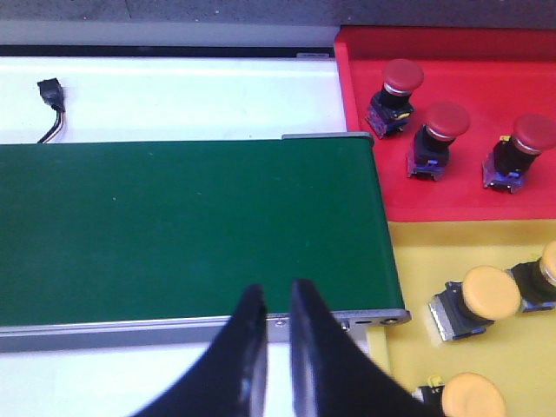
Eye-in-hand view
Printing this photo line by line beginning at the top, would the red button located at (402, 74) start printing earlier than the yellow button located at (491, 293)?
Yes.
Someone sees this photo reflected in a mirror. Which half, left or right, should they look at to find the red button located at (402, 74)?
Left.
